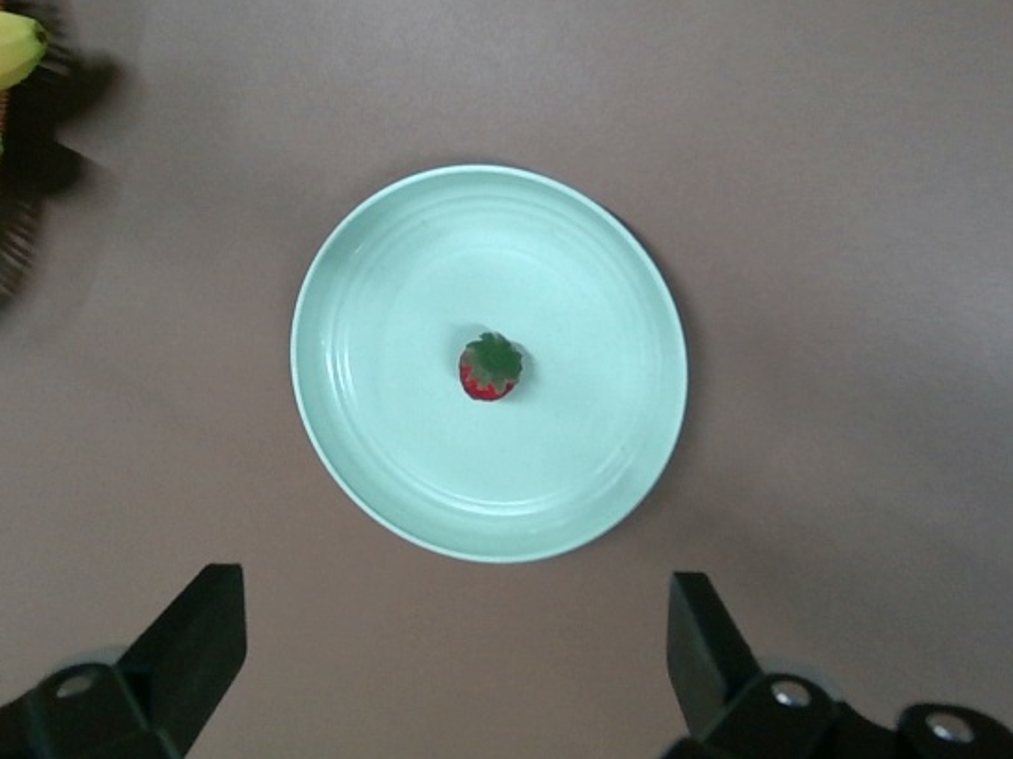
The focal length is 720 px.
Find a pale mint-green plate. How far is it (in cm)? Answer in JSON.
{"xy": [453, 255], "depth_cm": 36.2}
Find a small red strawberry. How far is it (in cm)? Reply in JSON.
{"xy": [490, 363], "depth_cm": 34.6}
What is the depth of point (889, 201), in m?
0.32
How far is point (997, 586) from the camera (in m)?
0.34
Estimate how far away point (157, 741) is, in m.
0.09
